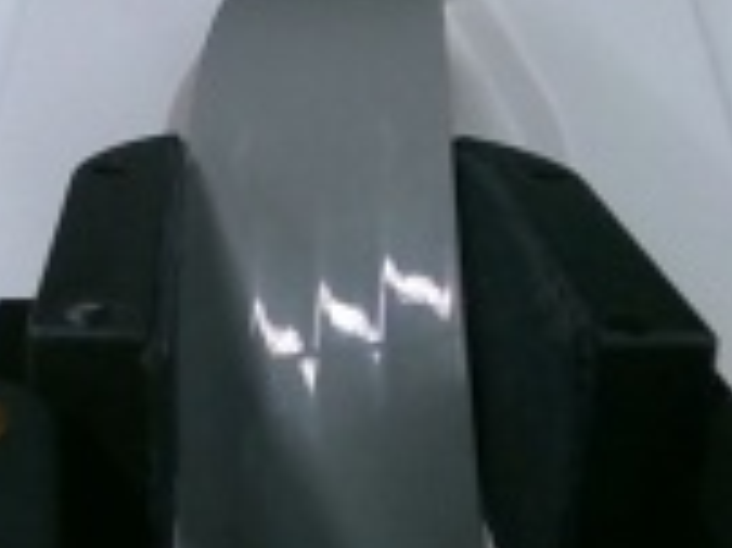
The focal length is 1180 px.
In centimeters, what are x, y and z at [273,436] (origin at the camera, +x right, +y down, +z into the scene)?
(-0.7, 1.2, 9.0)

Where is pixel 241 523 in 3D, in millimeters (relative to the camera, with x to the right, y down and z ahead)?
(-9, 18, 89)

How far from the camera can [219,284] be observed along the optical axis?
9.5 cm

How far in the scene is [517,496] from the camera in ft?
0.290

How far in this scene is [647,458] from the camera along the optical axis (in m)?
0.079

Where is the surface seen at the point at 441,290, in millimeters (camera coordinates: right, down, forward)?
(6, 1, 95)

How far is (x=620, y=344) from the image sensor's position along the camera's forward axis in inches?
2.99

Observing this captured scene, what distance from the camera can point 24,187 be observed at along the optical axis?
0.157 meters

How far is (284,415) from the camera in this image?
9.0 centimetres

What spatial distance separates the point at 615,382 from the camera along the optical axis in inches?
3.03

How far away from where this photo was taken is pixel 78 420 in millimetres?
73

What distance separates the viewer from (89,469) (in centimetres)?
7.4

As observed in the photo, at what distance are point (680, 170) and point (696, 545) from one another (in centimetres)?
10.3
